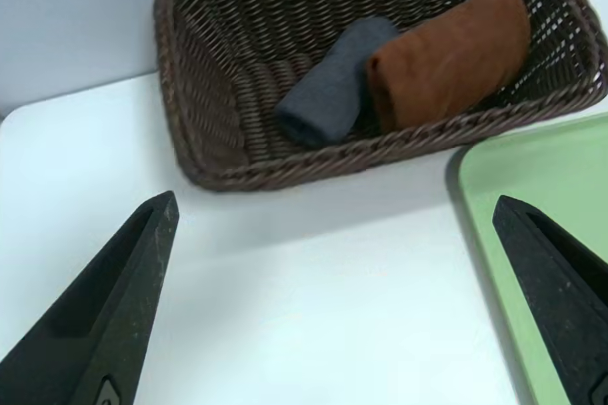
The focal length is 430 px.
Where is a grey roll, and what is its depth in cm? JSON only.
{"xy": [328, 100], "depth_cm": 33.5}
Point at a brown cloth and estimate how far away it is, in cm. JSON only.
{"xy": [449, 60], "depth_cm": 30.5}
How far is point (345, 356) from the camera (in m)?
0.332
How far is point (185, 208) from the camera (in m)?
0.392
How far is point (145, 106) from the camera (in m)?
0.437
